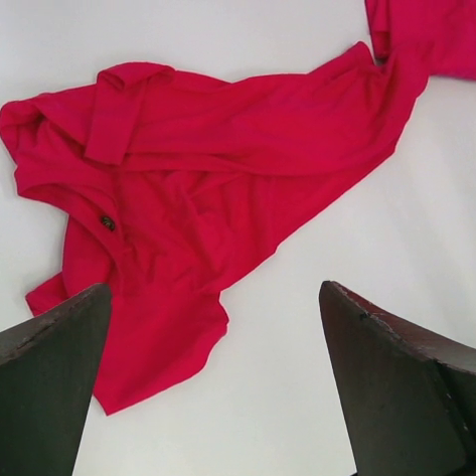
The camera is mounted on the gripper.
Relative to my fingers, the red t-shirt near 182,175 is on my left.
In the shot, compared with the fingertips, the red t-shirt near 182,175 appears higher.
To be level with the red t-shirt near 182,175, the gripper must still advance 27.2 cm.
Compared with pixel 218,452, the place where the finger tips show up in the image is higher.
